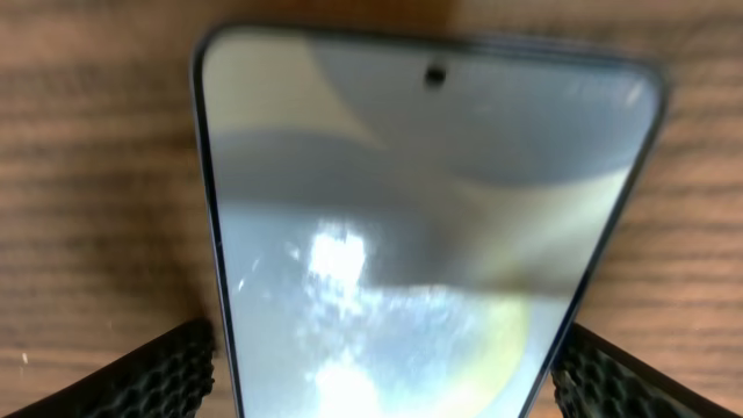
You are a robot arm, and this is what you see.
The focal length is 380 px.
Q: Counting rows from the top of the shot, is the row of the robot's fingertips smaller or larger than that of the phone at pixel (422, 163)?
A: Larger.
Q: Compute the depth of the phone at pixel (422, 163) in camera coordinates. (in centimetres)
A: 6.8 cm.
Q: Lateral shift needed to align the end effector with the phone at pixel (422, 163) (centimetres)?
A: 1.0 cm to the right.
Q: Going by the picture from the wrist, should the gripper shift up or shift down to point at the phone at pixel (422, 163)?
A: Up.
